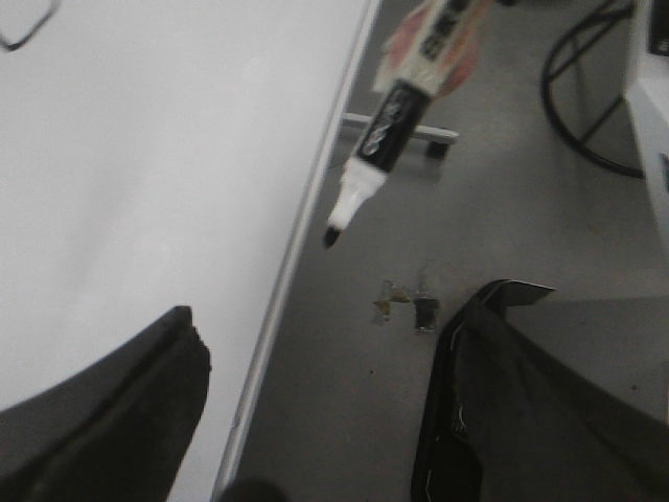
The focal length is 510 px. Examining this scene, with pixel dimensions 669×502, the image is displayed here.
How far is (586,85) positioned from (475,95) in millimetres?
286

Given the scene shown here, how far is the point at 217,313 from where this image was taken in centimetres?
38.2

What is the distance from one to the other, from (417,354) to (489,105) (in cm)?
65.5

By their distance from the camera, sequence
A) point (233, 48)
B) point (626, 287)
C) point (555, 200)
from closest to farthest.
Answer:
1. point (233, 48)
2. point (626, 287)
3. point (555, 200)

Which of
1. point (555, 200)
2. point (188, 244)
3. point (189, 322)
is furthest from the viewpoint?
point (555, 200)

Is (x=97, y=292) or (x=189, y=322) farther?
(x=97, y=292)

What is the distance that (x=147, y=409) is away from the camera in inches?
3.26

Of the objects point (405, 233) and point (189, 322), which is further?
point (405, 233)

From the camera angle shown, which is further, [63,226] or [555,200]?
[555,200]

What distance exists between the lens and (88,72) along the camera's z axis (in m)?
0.306

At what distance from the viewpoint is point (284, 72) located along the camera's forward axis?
43.9 centimetres

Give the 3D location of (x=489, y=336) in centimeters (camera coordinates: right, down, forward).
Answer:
(3.1, 2.1, 10.2)

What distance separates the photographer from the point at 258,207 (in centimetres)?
41.6

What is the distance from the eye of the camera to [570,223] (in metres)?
1.181

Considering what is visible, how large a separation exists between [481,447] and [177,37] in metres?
0.336

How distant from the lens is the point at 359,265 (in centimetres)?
116.6

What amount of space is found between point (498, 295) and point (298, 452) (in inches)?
19.77

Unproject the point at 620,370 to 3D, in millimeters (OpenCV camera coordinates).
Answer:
(316, 159, 574)

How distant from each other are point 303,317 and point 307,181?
708 millimetres

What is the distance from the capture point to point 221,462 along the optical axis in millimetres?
383

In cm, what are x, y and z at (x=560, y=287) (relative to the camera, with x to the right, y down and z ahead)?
(49.2, 12.9, 112.6)

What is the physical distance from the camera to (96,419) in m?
0.070

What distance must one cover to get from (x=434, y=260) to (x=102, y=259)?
3.036ft
